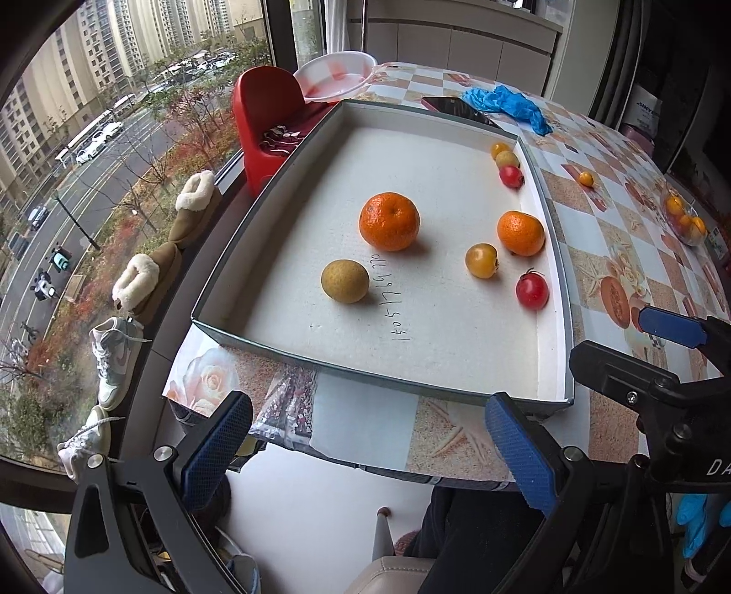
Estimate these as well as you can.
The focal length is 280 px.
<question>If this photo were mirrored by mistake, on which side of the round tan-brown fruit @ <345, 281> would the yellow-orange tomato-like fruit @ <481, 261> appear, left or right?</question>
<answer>left</answer>
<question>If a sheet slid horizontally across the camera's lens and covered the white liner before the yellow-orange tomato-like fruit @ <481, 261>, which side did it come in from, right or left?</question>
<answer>left</answer>
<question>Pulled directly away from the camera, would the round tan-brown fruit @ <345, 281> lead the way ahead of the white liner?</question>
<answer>no</answer>
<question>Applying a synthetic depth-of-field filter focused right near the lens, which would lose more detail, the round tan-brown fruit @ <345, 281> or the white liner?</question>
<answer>the white liner</answer>
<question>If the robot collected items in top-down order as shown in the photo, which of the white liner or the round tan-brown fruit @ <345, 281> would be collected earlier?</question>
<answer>the white liner</answer>
